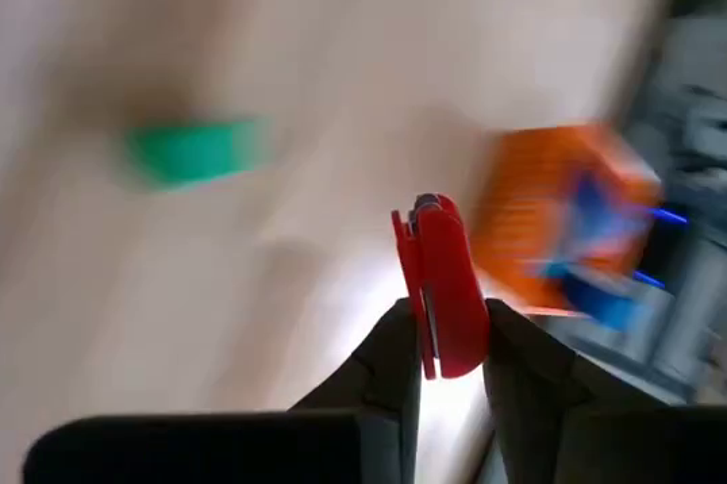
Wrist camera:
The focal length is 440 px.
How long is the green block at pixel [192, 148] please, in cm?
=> 4.4 centimetres.
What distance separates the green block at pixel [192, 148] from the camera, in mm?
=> 134 millimetres.
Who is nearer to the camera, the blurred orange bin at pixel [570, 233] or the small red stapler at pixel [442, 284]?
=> The small red stapler.
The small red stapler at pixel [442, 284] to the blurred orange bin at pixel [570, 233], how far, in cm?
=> 19.8 centimetres.
